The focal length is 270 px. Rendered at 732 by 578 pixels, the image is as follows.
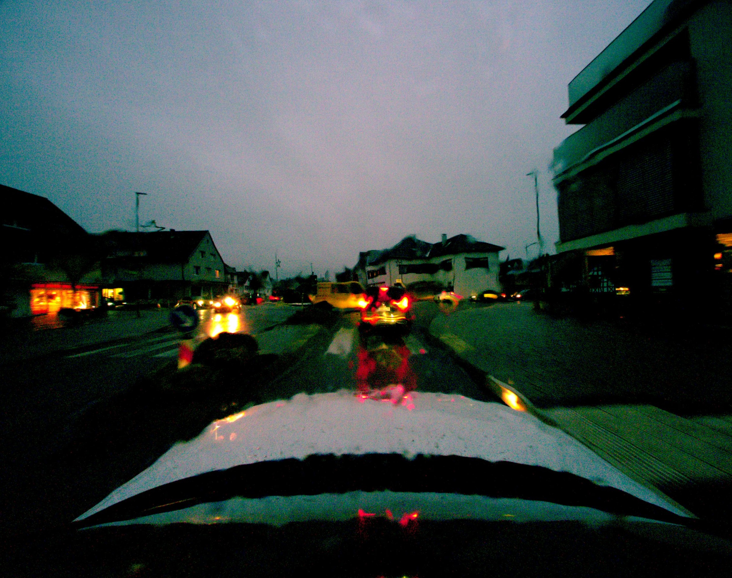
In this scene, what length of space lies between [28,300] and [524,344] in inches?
1386

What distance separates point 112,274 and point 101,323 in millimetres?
37272

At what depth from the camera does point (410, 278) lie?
48.8 m

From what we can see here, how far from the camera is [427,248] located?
174 ft

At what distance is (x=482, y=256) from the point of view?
4244 cm

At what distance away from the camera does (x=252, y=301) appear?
36.9 metres

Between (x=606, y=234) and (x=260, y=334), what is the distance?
13424mm

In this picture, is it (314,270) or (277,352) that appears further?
(314,270)

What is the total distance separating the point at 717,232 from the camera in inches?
308

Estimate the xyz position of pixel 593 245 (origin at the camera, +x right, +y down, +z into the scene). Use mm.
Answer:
(9002, -1672, 11082)

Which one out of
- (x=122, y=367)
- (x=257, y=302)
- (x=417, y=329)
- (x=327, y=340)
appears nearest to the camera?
(x=122, y=367)

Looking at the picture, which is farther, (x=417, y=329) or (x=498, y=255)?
(x=498, y=255)

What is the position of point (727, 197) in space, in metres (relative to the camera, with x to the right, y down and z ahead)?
(9.79, -2.45, 7.54)

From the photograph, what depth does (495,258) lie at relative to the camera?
1674 inches

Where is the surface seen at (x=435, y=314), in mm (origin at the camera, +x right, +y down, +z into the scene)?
(3723, 1525, 15771)

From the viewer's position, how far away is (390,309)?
9.03m

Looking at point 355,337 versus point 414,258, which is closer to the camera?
point 355,337

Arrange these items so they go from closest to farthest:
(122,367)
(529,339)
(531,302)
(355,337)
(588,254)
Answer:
(122,367) → (529,339) → (355,337) → (588,254) → (531,302)

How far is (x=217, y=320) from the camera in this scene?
4.15m

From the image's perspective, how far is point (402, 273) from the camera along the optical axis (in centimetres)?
4862

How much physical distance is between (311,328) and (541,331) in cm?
765

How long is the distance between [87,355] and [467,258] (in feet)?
139

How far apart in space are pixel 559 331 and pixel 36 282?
115 feet
